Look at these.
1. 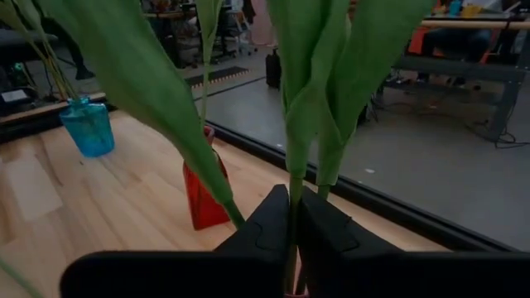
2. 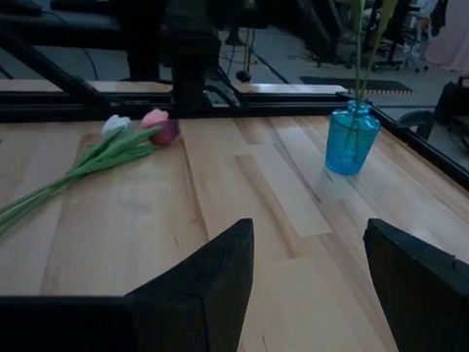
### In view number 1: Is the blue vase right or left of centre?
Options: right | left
left

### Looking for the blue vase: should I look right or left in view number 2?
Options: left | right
right

